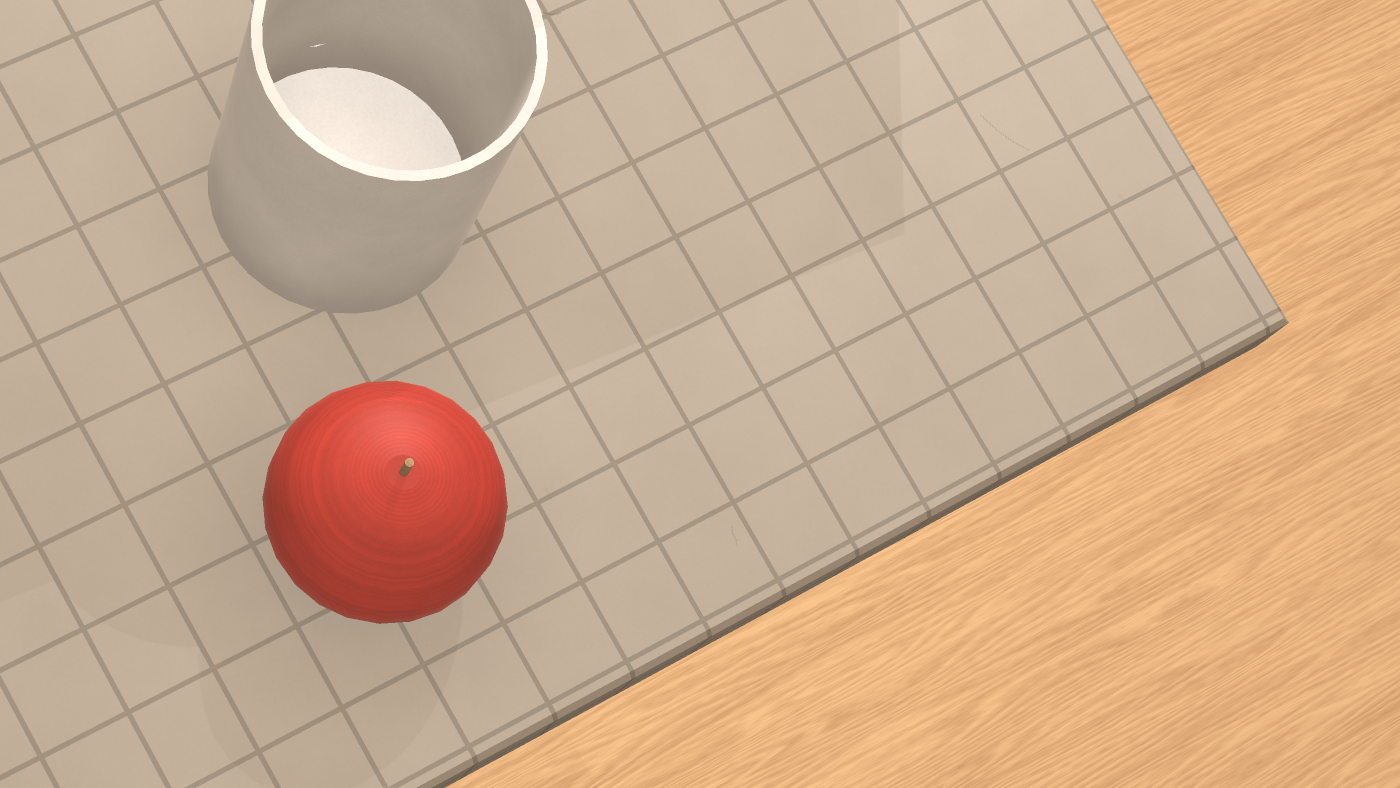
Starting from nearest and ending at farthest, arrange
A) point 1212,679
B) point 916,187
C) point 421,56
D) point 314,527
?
point 314,527 < point 421,56 < point 916,187 < point 1212,679

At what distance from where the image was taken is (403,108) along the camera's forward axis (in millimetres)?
956

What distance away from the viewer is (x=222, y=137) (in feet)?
2.952

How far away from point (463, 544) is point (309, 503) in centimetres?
4.4

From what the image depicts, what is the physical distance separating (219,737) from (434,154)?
19.0 centimetres

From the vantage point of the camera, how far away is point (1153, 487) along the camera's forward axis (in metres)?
1.692

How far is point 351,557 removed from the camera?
0.860 metres

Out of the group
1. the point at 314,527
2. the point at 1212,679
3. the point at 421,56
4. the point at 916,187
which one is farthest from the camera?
the point at 1212,679

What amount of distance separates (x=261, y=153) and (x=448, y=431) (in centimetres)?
9.2

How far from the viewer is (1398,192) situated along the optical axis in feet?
5.854

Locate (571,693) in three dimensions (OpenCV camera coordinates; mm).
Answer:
(-38, 88, 920)

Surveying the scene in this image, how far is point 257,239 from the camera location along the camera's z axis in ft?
2.975

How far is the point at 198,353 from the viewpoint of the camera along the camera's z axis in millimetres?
922

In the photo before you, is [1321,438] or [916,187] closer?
[916,187]

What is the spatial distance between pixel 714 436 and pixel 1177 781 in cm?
75.8

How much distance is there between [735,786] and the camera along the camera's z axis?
5.200 feet

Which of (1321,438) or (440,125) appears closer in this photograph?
(440,125)

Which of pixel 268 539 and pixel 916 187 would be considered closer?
pixel 268 539

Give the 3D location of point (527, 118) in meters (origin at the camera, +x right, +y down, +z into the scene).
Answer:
(-0.047, -0.074, 0.847)

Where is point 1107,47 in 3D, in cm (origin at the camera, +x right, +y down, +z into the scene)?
(13.4, -11.4, 102.9)

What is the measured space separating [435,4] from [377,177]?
0.090 metres

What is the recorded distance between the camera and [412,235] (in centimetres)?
87.7

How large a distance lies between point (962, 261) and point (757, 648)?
642 millimetres
